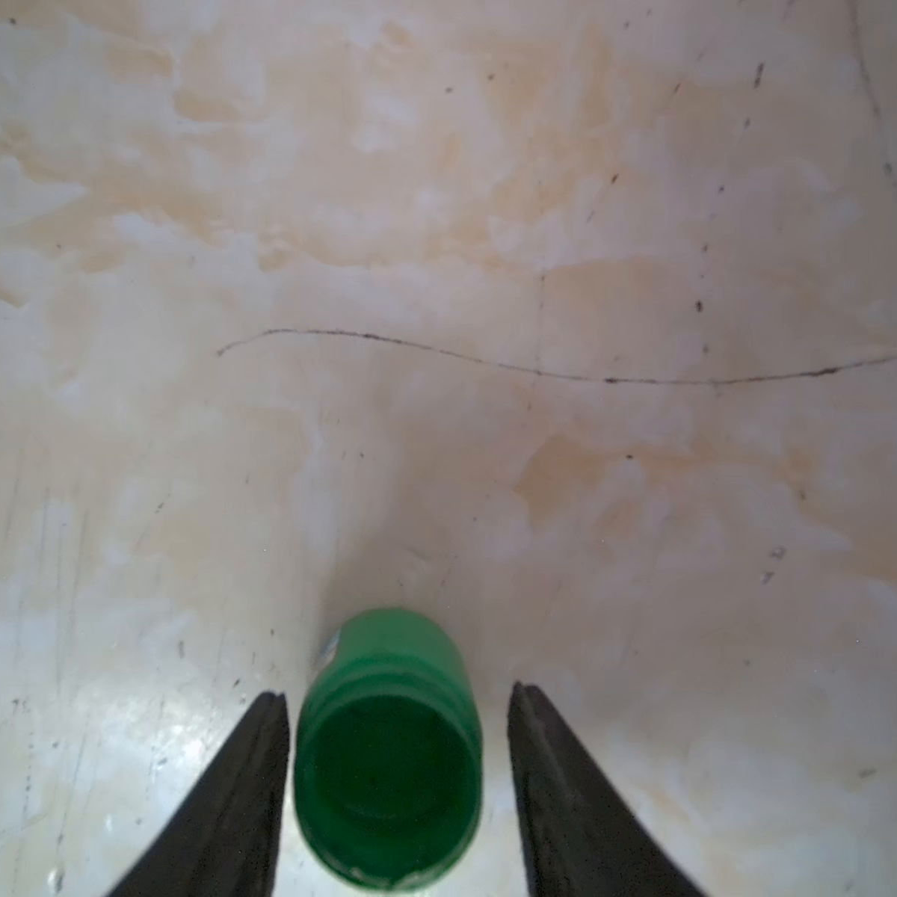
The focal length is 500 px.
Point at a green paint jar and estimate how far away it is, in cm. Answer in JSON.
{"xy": [391, 652], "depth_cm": 9.0}
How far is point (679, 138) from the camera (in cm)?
11.1
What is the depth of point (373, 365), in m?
0.11
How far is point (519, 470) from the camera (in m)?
0.11
